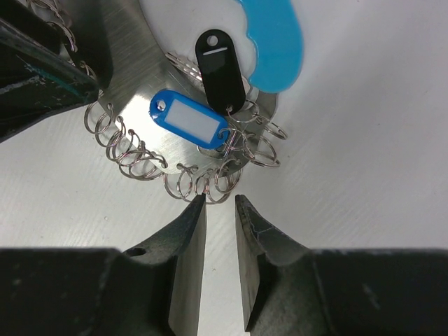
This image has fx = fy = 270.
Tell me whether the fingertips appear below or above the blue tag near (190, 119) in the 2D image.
Below.
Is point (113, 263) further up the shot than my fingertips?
No.
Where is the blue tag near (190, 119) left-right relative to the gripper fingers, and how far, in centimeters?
Left: 1.8 cm.
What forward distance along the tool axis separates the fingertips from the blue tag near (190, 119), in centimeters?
About 4.5 cm.
